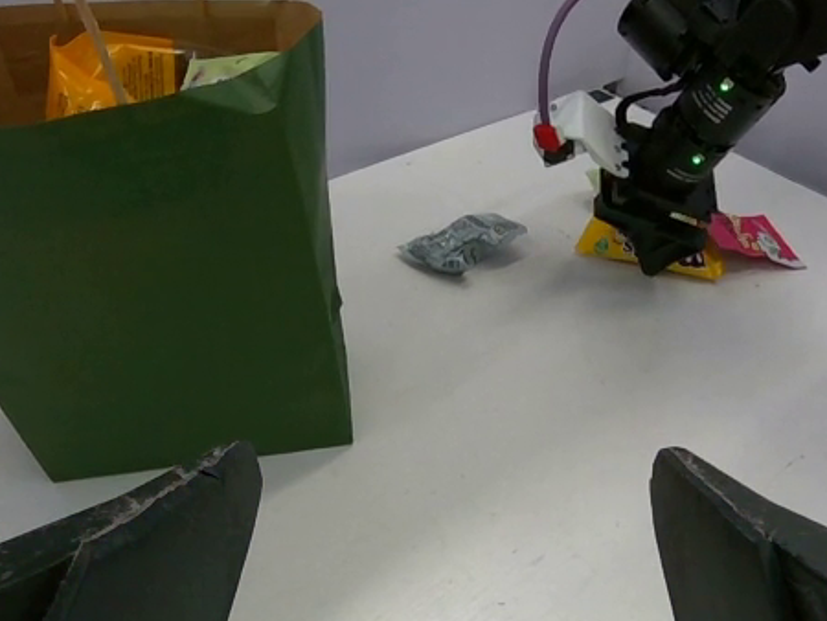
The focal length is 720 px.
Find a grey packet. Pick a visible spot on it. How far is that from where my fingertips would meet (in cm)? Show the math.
Where the fingertips would meet: at (450, 463), depth ≈ 14.9 cm
Grey packet: at (451, 250), depth ≈ 66.1 cm
Ahead = object depth - fingertip depth = 66.1 - 14.9 = 51.2 cm
Right of the fingertips ≈ -1.8 cm
Down from the fingertips ≈ -13.7 cm
Straight-line distance = √(ahead² + right² + down²) = √(51.2² + (-1.8)² + (-13.7)²) = 53.0 cm
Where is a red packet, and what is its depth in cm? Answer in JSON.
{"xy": [745, 236], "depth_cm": 68.4}
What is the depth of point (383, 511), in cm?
48.4
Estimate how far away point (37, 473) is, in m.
0.502
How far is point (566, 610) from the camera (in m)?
0.435
